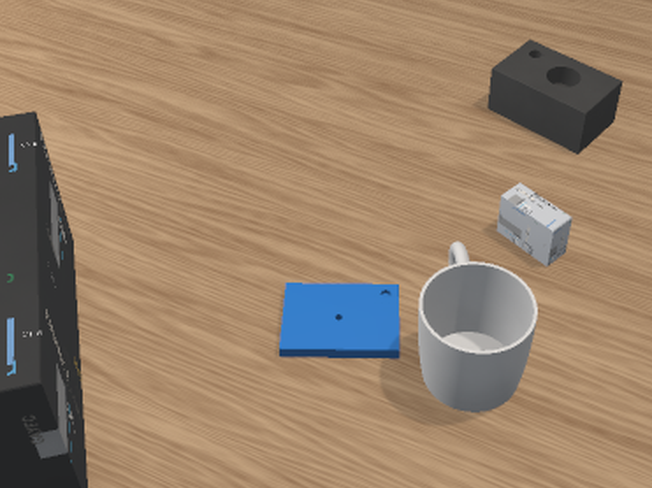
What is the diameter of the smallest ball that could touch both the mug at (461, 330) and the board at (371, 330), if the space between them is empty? 0.6 inches
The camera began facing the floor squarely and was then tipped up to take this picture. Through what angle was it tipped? 43°
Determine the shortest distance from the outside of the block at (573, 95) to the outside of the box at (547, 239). 4.1 inches
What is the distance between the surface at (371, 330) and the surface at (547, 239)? 6.1 inches
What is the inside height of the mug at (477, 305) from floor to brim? 2.7 inches
